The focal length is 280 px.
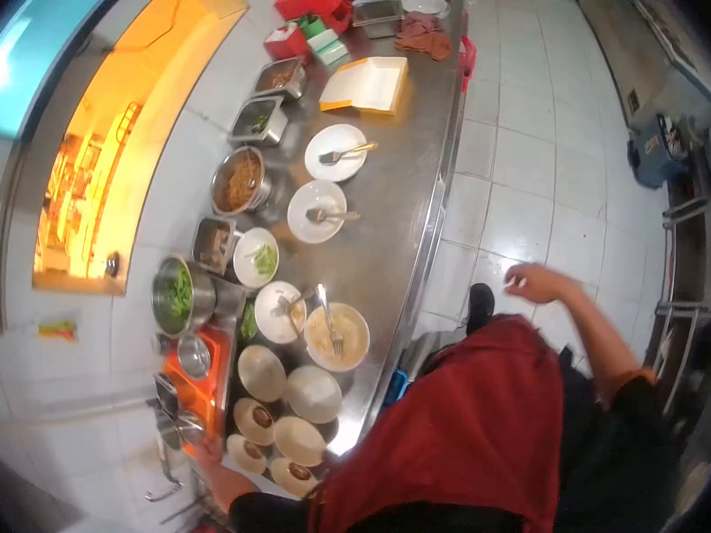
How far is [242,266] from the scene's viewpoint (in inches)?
28.83

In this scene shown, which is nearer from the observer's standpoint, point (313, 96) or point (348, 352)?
point (348, 352)

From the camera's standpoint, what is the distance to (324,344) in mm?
651

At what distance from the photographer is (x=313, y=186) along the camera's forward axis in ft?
2.144

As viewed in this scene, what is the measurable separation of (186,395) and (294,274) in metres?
0.577

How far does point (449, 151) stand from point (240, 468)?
1.300m

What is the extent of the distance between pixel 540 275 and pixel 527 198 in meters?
1.207

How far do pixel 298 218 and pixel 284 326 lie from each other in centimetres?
28.1

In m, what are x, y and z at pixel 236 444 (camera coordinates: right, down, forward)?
(-0.379, 0.575, 0.683)

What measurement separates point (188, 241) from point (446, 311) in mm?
1209

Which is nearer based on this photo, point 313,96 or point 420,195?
point 420,195

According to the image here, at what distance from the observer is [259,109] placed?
757 mm

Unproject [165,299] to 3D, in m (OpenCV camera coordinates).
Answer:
(-0.534, 0.094, 0.636)

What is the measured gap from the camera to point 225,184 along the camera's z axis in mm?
773

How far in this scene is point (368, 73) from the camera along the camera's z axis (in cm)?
68.6

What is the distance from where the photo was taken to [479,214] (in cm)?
134.0

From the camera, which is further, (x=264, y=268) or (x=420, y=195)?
(x=264, y=268)

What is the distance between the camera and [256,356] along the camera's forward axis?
679 millimetres

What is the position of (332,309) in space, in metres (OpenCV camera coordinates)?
(-0.055, 0.102, 0.652)

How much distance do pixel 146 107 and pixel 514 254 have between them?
178.8 cm

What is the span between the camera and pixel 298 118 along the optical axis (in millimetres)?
790
